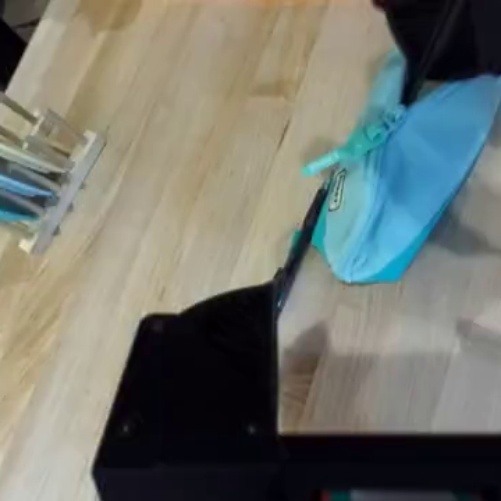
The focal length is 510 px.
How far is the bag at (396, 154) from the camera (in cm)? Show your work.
Physical span ~ 14.3 cm
Opposite edges: (328, 261), (443, 83)
Span in pixels = sqrt((443 - 328)**2 + (261 - 83)**2) = 212 px
Distance from the camera = focal length * physical span / span in pixels = 510 * 14.3 / 212 = 34.4 cm
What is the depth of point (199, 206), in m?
0.450
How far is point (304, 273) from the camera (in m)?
0.412
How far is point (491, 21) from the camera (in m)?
0.256
